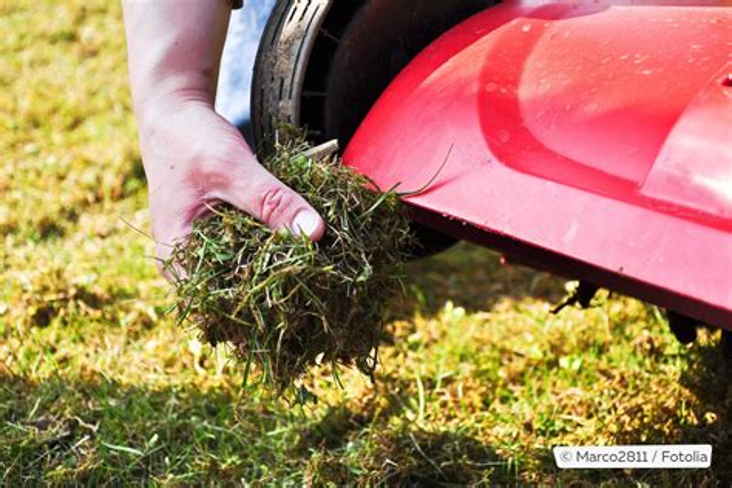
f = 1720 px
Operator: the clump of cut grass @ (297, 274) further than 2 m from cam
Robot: no
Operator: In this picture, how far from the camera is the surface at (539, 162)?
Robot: about 1.24 m
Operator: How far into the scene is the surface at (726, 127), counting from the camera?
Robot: about 1.19 m
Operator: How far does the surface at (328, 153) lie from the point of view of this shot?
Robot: about 1.29 m
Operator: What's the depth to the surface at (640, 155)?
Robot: about 1.21 m
